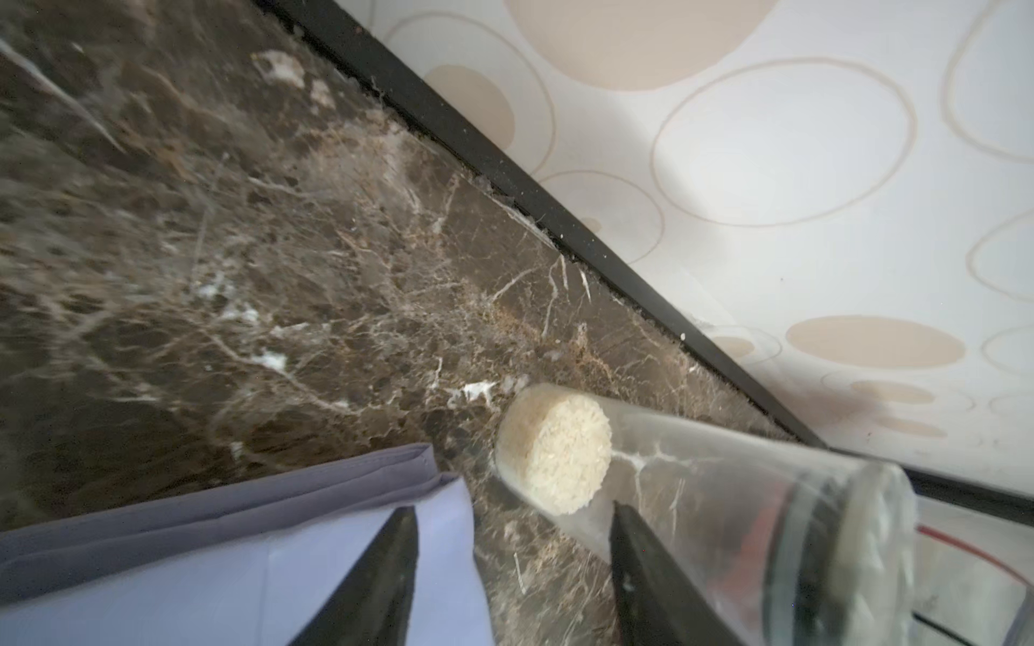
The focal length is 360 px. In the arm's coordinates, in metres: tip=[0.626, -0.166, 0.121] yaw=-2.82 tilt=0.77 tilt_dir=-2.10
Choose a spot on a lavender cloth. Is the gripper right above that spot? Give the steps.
Lavender cloth: pixel (217, 521)
Going straight down, the gripper lands at: (393, 435)
Gap right in the picture ~ -0.066 m
Gap up in the picture ~ -0.018 m
Picture right, in the arm's axes = (cos(yaw), sin(yaw)) = (cos(-2.82), sin(-2.82)) = (-0.949, -0.316)
Picture up, in the arm's axes = (-sin(yaw), cos(yaw)) = (0.316, -0.949)
Move = gap right * picture right + gap up * picture up = -0.066 * (-0.949, -0.316) + (-0.018) * (0.316, -0.949) = (0.057, 0.038) m
New position = tip + move = (0.626, -0.166) + (0.057, 0.038) = (0.683, -0.128) m
Distance to move = sqrt(0.057**2 + 0.038**2) = 0.069 m
Lined up (within 0.02 m)? 0.069 >= 0.02, so no
